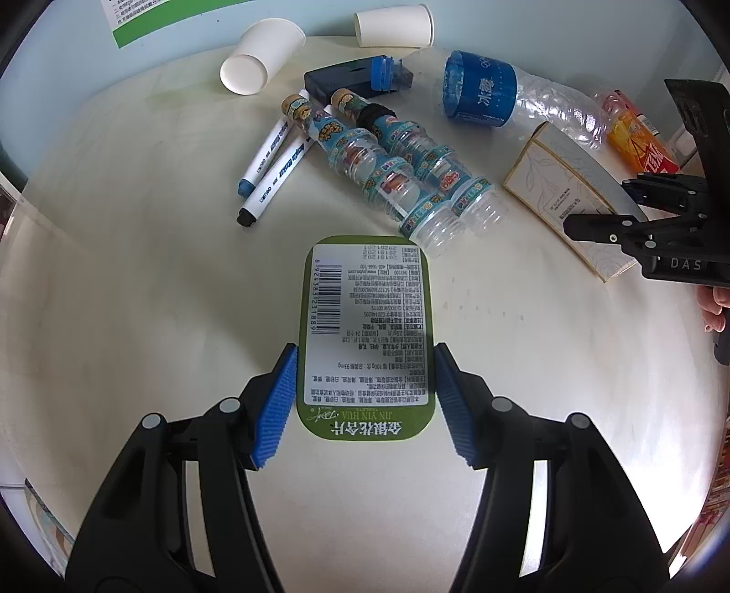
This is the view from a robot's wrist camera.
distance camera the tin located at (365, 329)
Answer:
111 mm.
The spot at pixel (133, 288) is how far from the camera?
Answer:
143 mm.
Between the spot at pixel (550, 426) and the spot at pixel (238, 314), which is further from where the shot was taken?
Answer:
The spot at pixel (238, 314).
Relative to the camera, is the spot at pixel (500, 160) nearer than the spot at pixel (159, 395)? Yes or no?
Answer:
No.
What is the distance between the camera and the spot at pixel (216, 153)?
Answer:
183 mm.
